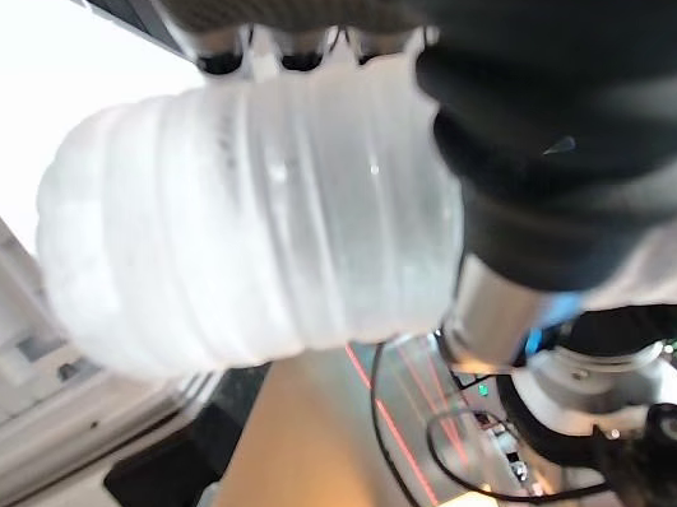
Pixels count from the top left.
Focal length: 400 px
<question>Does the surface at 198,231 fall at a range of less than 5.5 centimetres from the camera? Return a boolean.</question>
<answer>False</answer>
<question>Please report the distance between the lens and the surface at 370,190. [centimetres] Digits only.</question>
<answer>9.4</answer>
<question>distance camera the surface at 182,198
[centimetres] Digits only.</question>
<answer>9.2</answer>
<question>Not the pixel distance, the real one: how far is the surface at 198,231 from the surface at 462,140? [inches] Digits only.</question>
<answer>2.4</answer>
